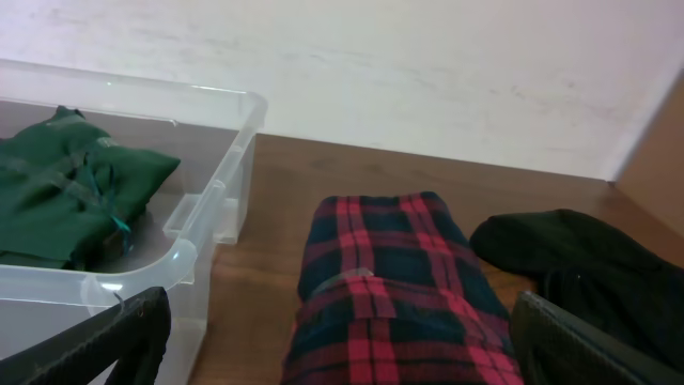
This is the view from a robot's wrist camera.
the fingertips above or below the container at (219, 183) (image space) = Below
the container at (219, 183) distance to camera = 20 cm
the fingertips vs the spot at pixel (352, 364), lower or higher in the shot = Higher
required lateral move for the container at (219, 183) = Left
